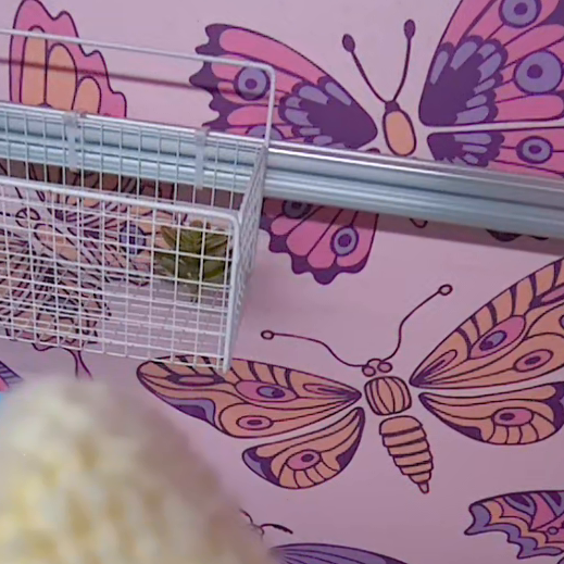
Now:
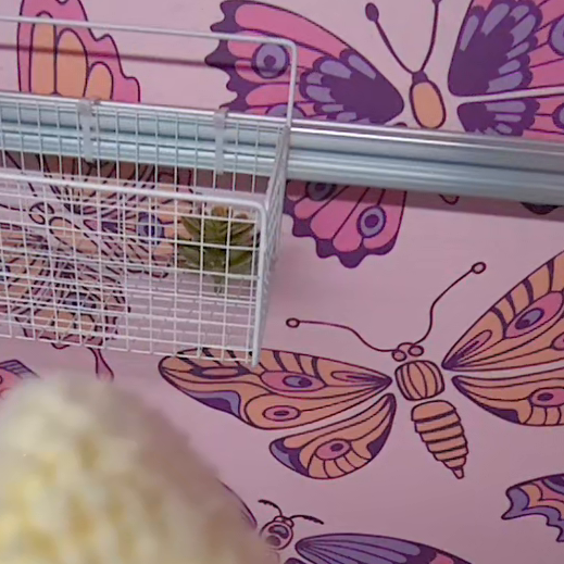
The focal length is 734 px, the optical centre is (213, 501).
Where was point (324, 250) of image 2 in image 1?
[299, 266]
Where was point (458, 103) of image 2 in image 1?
[427, 133]
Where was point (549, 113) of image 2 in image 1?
[513, 146]
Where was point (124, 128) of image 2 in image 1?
[108, 141]
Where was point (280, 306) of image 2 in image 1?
[255, 319]
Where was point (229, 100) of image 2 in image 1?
[211, 119]
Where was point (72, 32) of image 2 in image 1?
[63, 46]
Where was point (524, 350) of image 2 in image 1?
[487, 370]
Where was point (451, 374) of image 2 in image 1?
[418, 391]
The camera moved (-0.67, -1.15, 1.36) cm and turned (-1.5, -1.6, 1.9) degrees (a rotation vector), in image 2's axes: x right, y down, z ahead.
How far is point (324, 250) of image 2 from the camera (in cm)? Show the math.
Same point in image 1: (299, 266)
Lens distortion: small, but non-square pixels can throw off triangulation
Depth ≈ 54.1 cm
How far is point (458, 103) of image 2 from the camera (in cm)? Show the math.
Same point in image 1: (427, 133)
Lens distortion: small, but non-square pixels can throw off triangulation
Depth ≈ 47.6 cm
